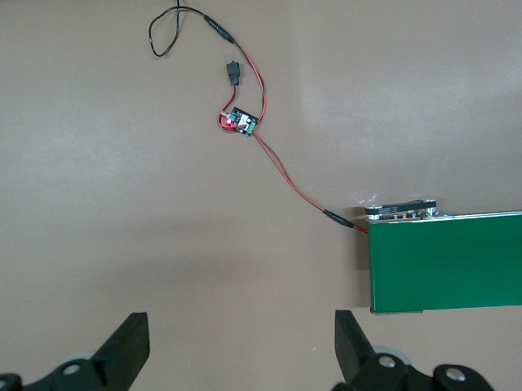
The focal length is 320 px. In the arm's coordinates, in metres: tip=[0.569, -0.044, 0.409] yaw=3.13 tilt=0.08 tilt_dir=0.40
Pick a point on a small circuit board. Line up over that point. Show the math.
Small circuit board: pixel (245, 122)
Where the gripper would land: (275, 205)
Gap right in the image ~ -0.050 m
Gap up in the image ~ 0.148 m
Image right, in the arm's axes = (cos(yaw), sin(yaw)) = (cos(3.13), sin(3.13)) = (-1.000, 0.012)
Image up, in the arm's axes = (-sin(yaw), cos(yaw)) = (-0.012, -1.000)
Move = gap right * image right + gap up * image up = -0.050 * (-1.000, 0.012) + 0.148 * (-0.012, -1.000) = (0.048, -0.149) m
Target = tip + move = (0.569, -0.044) + (0.048, -0.149) = (0.617, -0.193) m
Distance to move = sqrt(0.048**2 + (-0.149)**2) = 0.157 m
Lined up already (within 0.02 m)? 0.157 >= 0.02, so no
